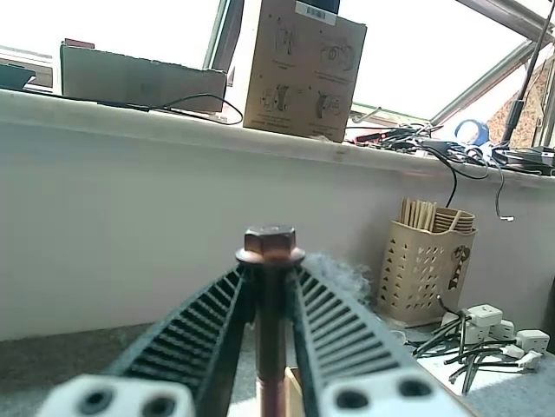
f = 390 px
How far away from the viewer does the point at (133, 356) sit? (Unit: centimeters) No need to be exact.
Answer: Seen from the camera, the point at (133, 356) lies at a depth of 9 cm.
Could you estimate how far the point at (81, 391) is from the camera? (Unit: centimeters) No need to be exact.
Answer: Along the camera's viewing axis, the point at (81, 391) is 7 cm out.
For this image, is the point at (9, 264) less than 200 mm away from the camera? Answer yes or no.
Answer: No
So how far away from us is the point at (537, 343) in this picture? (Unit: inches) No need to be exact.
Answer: The distance between the lens and the point at (537, 343) is 23 in.
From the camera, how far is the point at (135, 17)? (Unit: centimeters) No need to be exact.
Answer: The z-distance from the camera to the point at (135, 17) is 85 cm.
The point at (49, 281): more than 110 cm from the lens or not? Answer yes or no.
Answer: No
